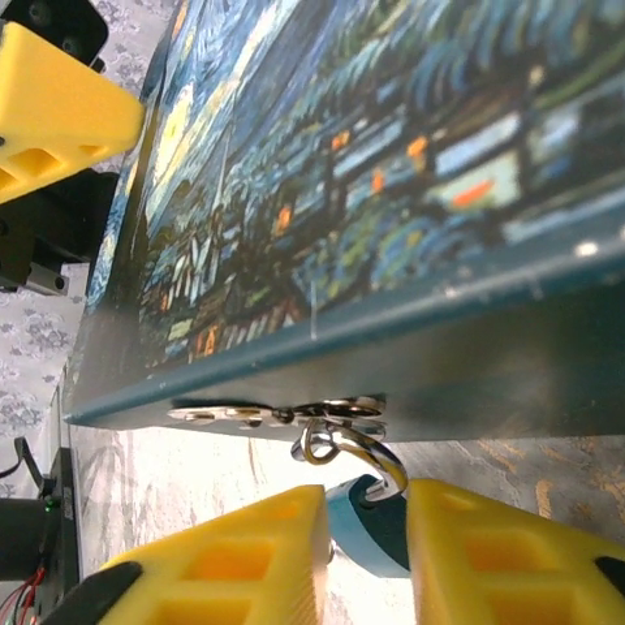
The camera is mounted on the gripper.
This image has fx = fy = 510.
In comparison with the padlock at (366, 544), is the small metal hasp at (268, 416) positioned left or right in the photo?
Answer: left
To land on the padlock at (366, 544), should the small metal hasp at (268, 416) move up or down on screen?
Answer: down
